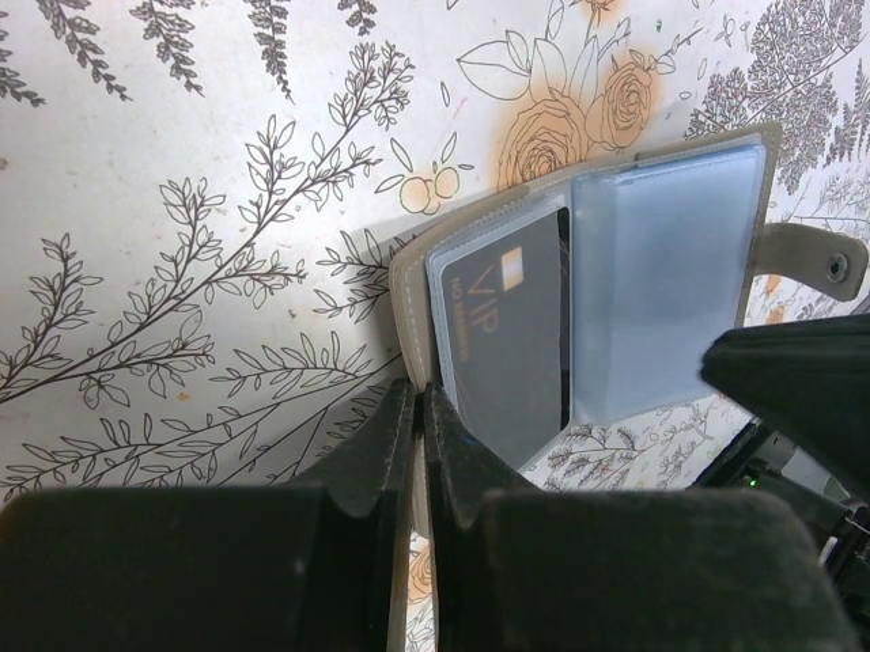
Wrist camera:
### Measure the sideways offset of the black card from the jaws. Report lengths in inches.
1.0 inches to the right

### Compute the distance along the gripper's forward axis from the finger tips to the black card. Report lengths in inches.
0.9 inches

